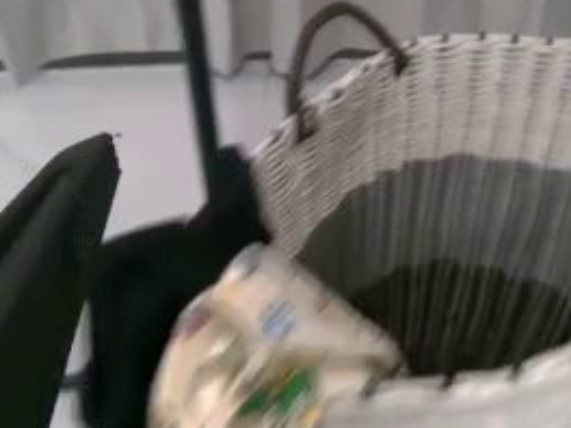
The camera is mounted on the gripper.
Query: If you measured from the camera, how much farther would point 505,61 be than point 109,303?
A: 24.4 centimetres B: 111.7 centimetres C: 11.4 centimetres D: 52.2 centimetres
Result: A: 24.4 centimetres
Query: Is point 511,303 out past 180 centimetres from the camera?
A: Yes B: No
Result: B: No
Query: Point 180,290 is how far from point 505,61?
A: 71.3 centimetres B: 41.5 centimetres C: 14.1 centimetres D: 24.2 centimetres
Result: B: 41.5 centimetres
Query: Which is closer to where the photo was taken from, point 180,290 or point 407,236?
A: point 407,236 B: point 180,290
Result: B: point 180,290
